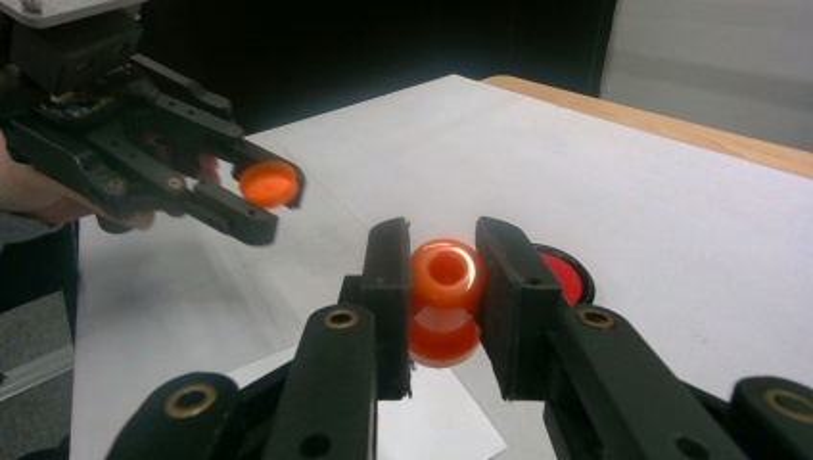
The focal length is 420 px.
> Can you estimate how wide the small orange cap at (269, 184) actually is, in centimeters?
2.6 centimeters
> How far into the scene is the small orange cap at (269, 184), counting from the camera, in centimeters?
19.6 centimeters
